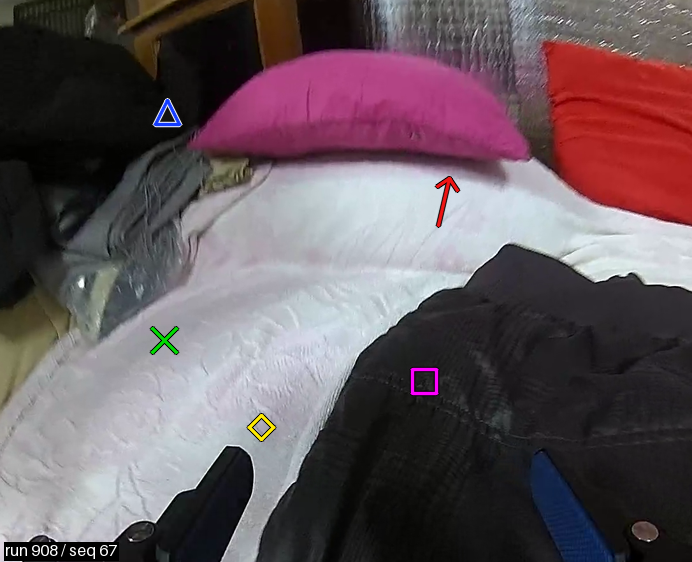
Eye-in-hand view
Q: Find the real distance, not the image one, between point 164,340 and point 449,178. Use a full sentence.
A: In the real scene, point 164,340 and point 449,178 are separated by 34.6 cm, point to point.
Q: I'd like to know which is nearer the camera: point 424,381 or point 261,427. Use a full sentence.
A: Out of point 424,381 and point 261,427, closest to the camera is point 424,381.
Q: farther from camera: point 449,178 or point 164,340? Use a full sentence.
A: Depth comparison of point 449,178 and point 164,340: the farther is point 449,178.
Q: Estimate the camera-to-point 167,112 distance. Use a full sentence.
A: The camera is separated from point 167,112 by 48.5 cm.
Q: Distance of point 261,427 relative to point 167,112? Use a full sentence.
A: The 3D distance between point 167,112 and point 261,427 comes to 46.5 cm.
